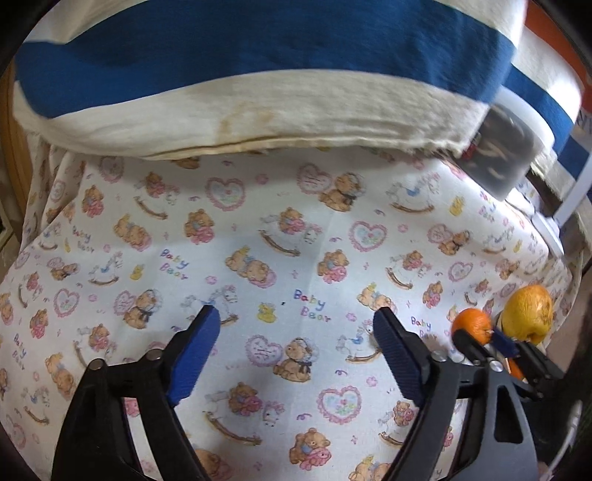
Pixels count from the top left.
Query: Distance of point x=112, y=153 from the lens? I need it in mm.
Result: Somewhere near 92 mm.
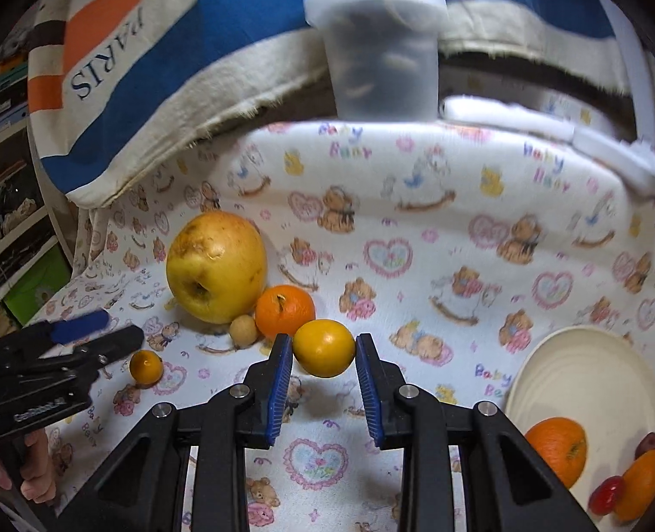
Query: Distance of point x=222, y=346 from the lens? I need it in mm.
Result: Somewhere near 195 mm.
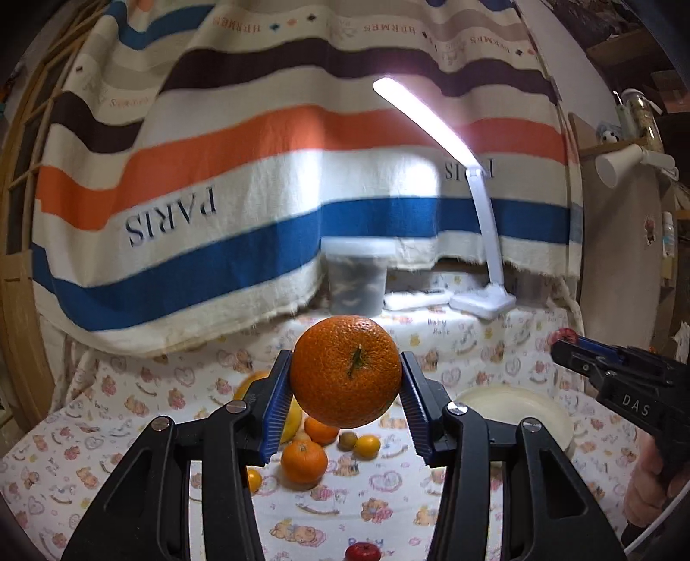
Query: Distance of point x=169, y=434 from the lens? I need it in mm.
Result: Somewhere near 57 mm.
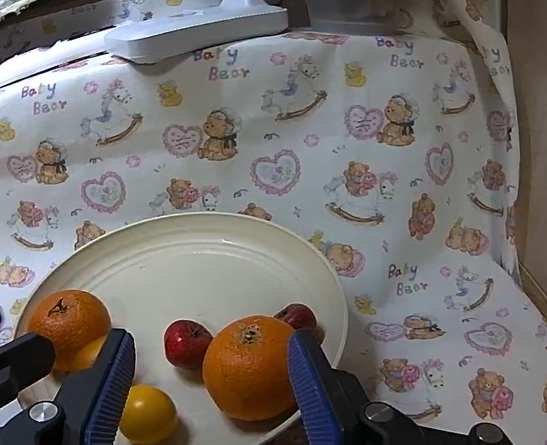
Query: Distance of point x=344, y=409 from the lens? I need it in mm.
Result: Somewhere near 80 mm.
